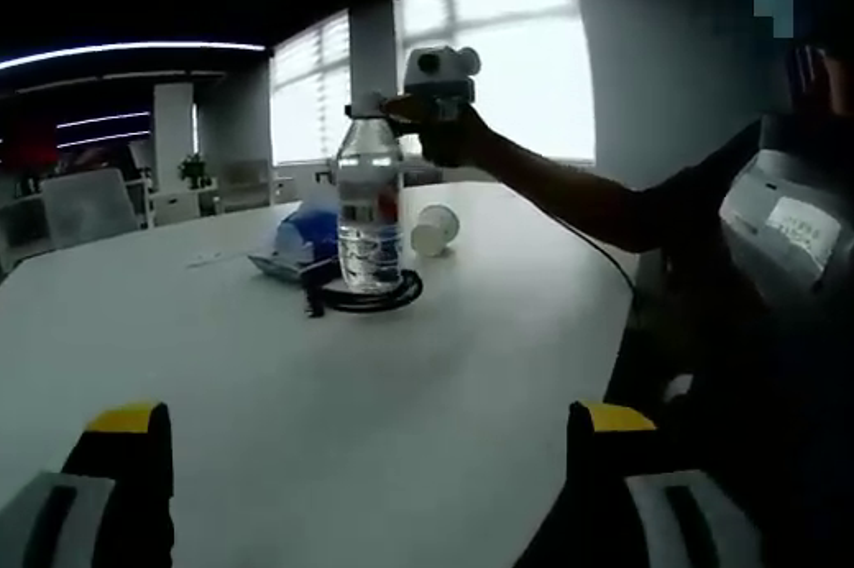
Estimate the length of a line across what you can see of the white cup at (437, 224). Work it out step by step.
True size ~ 8.6 cm
Edge pixels: (416, 250), (450, 210)
Apparent size = sqrt((450 - 416)**2 + (250 - 210)**2) = 52 px
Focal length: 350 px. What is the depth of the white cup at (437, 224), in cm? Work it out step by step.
Distance = focal length * true size / apparent size = 350 * 8.6 / 52 = 57.9 cm
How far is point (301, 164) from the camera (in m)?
4.433
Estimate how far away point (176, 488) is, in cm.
12.2
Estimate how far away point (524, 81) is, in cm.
220.4
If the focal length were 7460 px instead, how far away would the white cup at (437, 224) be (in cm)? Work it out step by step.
Distance = focal length * true size / apparent size = 7460 * 8.6 / 52 = 1233.8 cm
